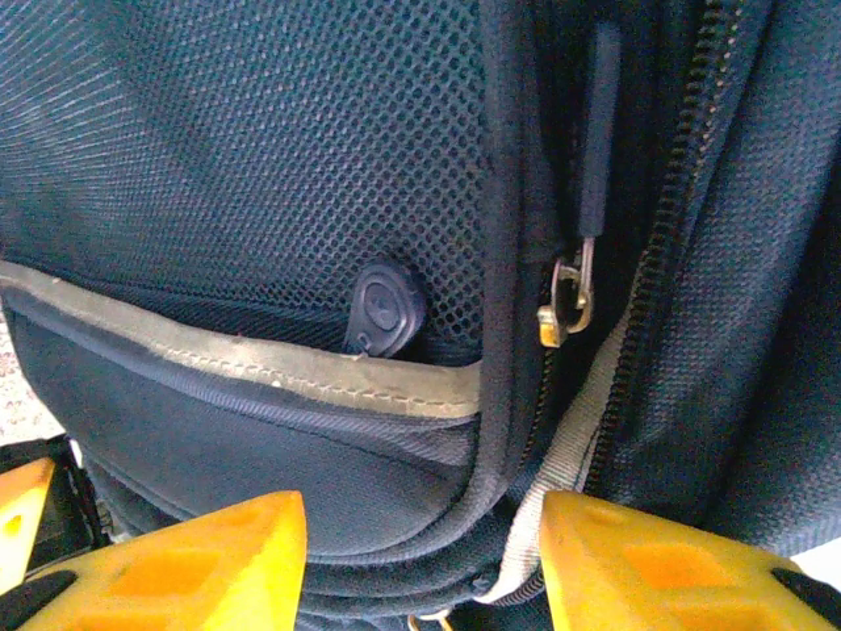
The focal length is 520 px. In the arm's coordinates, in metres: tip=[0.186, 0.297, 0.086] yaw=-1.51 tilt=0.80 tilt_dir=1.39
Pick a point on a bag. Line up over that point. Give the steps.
Bag: at (217, 164)
Where the gripper would land: (435, 509)
Offset right in the image ≈ -0.048 m
Offset up in the image ≈ 0.061 m
Image right, in the arm's axes = (cos(yaw), sin(yaw)) = (cos(-1.51), sin(-1.51)) = (0.061, -0.998)
Image up, in the arm's axes = (-sin(yaw), cos(yaw)) = (0.998, 0.061)
Move = offset right × image right + offset up × image up = -0.048 × (0.061, -0.998) + 0.061 × (0.998, 0.061) = (0.058, 0.052) m
Target = tip + move = (0.186, 0.297) + (0.058, 0.052) = (0.244, 0.349) m
Length of the move = √(0.058² + 0.052²) = 0.078 m
Already lined up (within 0.02 m)? 0.078 ≥ 0.02, so no
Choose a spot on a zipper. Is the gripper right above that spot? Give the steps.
Zipper: at (719, 23)
Where the gripper would land: (435, 509)
Offset right in the image ≈ 0.033 m
Offset up in the image ≈ 0.076 m
Image right, in the arm's axes = (cos(yaw), sin(yaw)) = (cos(-1.51), sin(-1.51)) = (0.061, -0.998)
Image up, in the arm's axes = (-sin(yaw), cos(yaw)) = (0.998, 0.061)
Move = offset right × image right + offset up × image up = 0.033 × (0.061, -0.998) + 0.076 × (0.998, 0.061) = (0.078, -0.028) m
Target = tip + move = (0.186, 0.297) + (0.078, -0.028) = (0.264, 0.269) m
Length of the move = √(0.078² + (-0.028)²) = 0.083 m
Lined up (within 0.02 m)? 0.083 ≥ 0.02, so no
